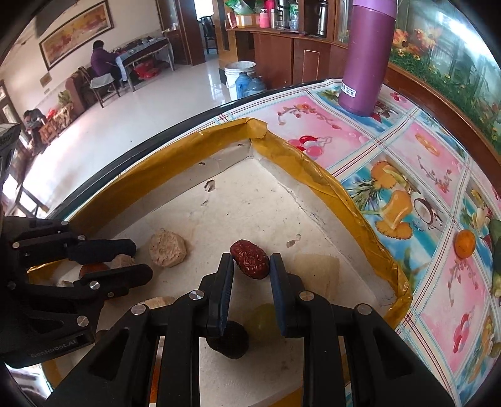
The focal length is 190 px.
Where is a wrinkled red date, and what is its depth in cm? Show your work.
Location: (250, 263)
Opposite edges: (239, 240), (263, 278)
Size in pixels = sqrt((263 - 239)^2 + (278 - 240)^2) = 45 px
Physical size: about 3.0 cm
Depth = focal length * physical size / size in pixels = 190 * 3.0 / 45 = 12.7 cm
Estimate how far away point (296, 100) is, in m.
0.244
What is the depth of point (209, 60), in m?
2.740
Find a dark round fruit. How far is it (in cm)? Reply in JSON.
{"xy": [229, 340], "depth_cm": 9.3}
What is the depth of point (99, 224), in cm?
13.1
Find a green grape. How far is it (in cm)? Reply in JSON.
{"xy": [263, 318], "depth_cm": 9.9}
